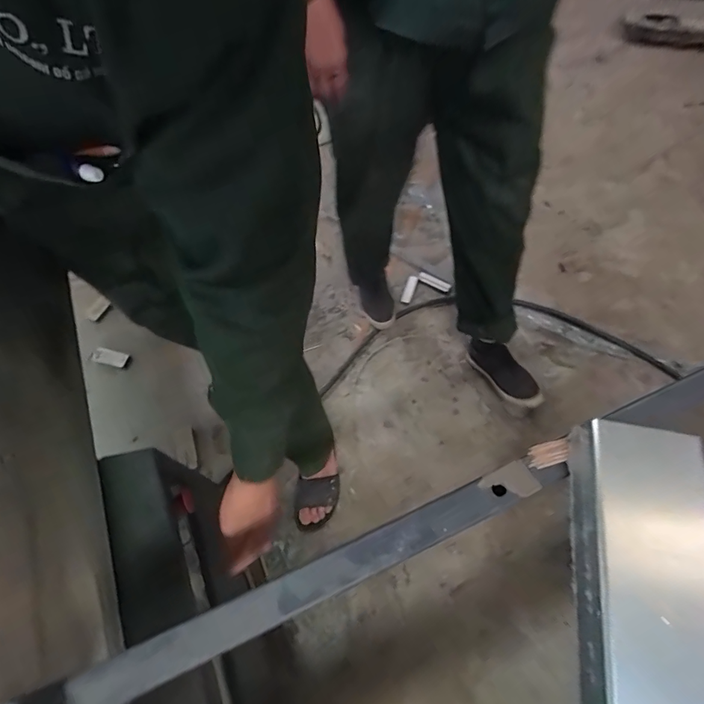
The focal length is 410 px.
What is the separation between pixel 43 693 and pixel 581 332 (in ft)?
4.660

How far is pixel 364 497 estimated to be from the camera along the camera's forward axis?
3.604 ft

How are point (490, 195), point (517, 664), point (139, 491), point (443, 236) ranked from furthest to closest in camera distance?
1. point (443, 236)
2. point (517, 664)
3. point (490, 195)
4. point (139, 491)

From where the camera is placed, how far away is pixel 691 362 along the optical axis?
124.5 centimetres

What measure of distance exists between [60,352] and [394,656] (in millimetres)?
929

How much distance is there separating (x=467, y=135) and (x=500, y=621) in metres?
1.030

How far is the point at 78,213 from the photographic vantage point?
486 mm

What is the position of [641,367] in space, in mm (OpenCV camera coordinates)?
(877, 47, 1258)

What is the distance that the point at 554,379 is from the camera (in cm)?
127.4

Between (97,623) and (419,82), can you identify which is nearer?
(97,623)

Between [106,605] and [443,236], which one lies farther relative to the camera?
[443,236]

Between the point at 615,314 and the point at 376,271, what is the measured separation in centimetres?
77.7

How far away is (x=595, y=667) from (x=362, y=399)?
0.958 metres

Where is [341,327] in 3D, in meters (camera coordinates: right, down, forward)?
(-0.034, -0.080, 1.329)

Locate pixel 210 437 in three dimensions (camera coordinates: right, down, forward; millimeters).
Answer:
(-403, 242, 1179)

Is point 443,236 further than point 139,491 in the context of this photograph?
Yes

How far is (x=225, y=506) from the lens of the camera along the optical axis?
1.637ft

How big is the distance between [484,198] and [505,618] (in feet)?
3.021

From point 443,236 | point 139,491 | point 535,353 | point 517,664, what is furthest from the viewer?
point 443,236

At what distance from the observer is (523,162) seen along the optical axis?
70.2 cm

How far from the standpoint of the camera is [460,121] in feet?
2.363

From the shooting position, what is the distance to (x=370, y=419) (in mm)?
1201

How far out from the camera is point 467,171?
759 mm
